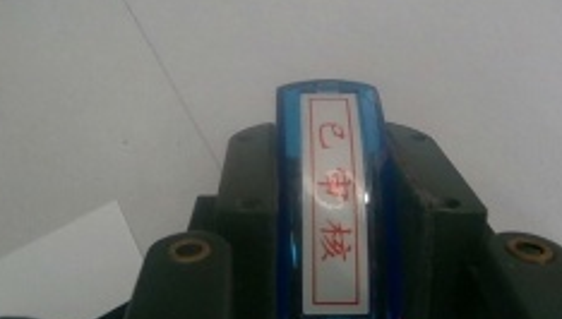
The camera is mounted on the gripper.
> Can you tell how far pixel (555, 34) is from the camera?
7.3 in
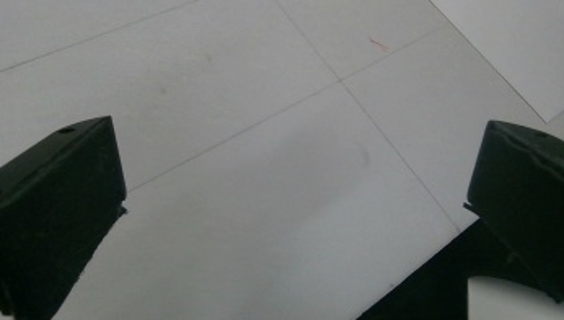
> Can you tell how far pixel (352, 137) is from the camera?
7.9 in
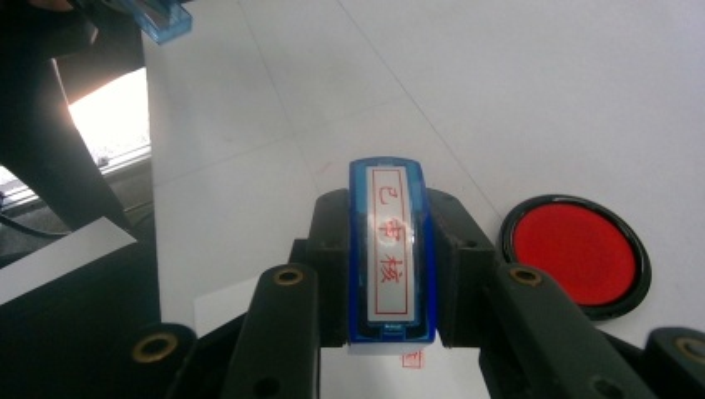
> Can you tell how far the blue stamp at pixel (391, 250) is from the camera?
3.4 in
